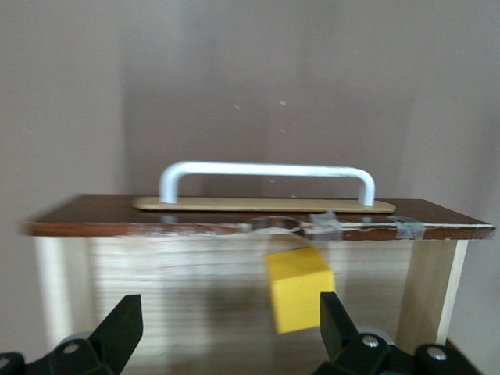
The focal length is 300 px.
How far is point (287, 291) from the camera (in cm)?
22.9
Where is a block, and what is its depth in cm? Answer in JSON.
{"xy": [298, 290], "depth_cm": 23.0}
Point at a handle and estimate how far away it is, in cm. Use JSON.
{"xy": [266, 171], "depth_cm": 23.0}
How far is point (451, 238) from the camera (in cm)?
21.7
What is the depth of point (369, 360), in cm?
9.5
